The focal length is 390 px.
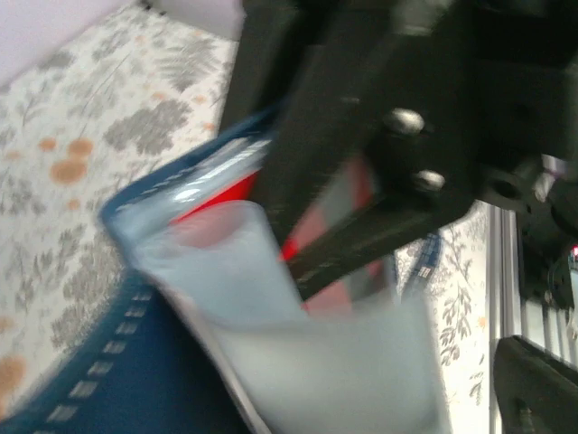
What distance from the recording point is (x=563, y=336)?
0.449m

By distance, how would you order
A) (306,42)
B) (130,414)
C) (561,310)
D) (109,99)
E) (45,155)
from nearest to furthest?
(130,414) → (306,42) → (561,310) → (45,155) → (109,99)

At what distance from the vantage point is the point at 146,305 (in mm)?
85

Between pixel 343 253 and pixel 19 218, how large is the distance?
475 mm

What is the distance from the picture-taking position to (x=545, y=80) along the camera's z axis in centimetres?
7.5

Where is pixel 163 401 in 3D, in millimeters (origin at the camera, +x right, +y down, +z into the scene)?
(-27, 41, 89)

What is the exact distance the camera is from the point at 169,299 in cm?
8.8

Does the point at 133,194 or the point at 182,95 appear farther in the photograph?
the point at 182,95

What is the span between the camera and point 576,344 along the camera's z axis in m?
0.444

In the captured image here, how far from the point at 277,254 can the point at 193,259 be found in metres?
0.018

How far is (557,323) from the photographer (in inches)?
18.03

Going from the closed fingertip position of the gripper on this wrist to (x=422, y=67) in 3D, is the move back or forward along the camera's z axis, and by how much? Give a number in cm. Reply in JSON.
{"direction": "back", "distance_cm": 2.0}

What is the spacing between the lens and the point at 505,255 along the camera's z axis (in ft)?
1.687

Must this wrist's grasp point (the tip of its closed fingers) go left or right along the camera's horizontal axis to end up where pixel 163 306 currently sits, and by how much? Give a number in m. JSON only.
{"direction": "left", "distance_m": 0.038}

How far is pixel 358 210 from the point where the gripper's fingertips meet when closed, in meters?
0.039

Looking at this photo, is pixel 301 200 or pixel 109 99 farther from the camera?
pixel 109 99

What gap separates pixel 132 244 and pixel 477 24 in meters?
0.086

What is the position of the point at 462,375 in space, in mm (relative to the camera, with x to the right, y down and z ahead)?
(192, 175, 412)

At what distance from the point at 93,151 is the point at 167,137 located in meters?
0.093

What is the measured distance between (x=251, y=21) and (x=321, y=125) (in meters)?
0.044

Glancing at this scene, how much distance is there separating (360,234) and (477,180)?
35mm

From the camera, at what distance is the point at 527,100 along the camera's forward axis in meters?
0.081

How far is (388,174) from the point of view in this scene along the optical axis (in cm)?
10.2

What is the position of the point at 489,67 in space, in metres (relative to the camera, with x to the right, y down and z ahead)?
(0.044, -0.033, 0.081)

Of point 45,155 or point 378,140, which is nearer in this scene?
point 378,140

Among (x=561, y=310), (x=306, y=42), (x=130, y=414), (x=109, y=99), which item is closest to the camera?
(x=130, y=414)

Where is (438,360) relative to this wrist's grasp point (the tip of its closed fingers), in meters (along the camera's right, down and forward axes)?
(0.155, 0.125, 0.324)
